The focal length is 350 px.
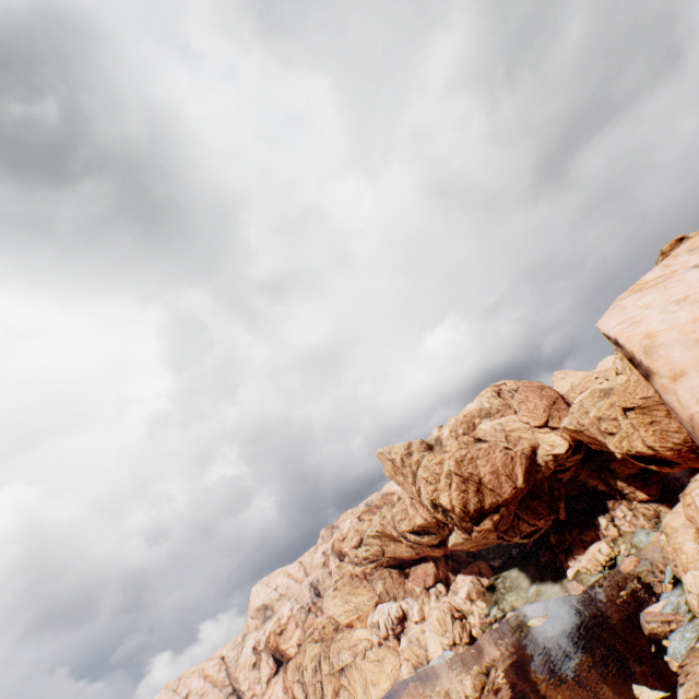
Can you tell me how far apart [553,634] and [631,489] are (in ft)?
123

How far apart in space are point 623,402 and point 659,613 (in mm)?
27504

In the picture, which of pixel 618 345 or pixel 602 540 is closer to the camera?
pixel 618 345

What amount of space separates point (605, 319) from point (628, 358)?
207 cm

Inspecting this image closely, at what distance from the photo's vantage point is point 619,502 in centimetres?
7825

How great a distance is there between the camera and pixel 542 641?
198 feet

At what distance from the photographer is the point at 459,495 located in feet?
230

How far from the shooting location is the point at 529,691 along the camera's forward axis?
50406mm

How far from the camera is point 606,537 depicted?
74.8 meters

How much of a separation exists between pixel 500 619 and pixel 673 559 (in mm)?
44826

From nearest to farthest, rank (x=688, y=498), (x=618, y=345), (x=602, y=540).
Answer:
1. (x=618, y=345)
2. (x=688, y=498)
3. (x=602, y=540)

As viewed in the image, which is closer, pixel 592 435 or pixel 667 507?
pixel 592 435

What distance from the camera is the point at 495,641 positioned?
234 feet

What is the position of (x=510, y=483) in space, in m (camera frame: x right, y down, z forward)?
(31.89, 26.49, 69.19)

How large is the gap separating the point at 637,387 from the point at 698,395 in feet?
196

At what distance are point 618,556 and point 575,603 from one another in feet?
46.8

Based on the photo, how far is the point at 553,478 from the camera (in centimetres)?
7700

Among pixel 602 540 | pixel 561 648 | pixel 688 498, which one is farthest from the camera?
pixel 602 540

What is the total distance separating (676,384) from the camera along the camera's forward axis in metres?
6.25

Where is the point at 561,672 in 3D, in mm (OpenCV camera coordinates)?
(30353, 46114, 49938)

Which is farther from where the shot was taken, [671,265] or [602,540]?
[602,540]

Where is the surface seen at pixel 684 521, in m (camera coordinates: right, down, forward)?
(45.38, 23.32, 47.38)

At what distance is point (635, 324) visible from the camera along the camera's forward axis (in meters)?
7.96
